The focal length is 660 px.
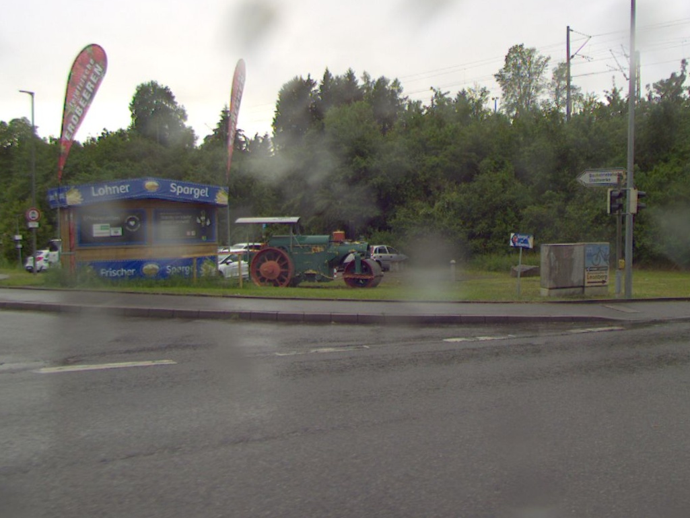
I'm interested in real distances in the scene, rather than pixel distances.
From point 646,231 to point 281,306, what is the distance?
984 inches

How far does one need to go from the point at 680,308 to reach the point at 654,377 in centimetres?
860

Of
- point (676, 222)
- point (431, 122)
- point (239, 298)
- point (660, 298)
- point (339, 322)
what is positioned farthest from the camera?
point (431, 122)

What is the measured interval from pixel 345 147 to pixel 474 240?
1220 centimetres

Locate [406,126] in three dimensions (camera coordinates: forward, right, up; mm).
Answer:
(57152, 5345, 10994)

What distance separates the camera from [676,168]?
116ft

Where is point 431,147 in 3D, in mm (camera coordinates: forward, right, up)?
(47892, 6267, 7746)

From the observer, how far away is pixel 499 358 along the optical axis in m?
8.67

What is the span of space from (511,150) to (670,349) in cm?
3396

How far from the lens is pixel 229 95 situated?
1929cm

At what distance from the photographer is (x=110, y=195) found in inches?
706

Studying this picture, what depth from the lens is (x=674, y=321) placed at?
1321 centimetres

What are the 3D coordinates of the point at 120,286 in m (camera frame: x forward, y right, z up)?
(14.99, -5.04, -0.59)

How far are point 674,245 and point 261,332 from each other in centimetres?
2683

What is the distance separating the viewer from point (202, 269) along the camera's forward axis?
1811cm

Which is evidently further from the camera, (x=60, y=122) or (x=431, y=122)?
(x=431, y=122)

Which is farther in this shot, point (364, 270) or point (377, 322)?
point (364, 270)

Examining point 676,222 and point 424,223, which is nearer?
point 676,222

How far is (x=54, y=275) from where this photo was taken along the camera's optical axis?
17521 millimetres

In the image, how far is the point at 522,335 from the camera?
11.0 meters

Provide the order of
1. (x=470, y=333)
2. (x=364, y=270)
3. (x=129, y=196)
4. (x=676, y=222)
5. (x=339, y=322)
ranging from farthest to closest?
(x=676, y=222) → (x=364, y=270) → (x=129, y=196) → (x=339, y=322) → (x=470, y=333)

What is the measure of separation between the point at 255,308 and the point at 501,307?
4969 millimetres

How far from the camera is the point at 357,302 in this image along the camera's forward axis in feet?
43.1
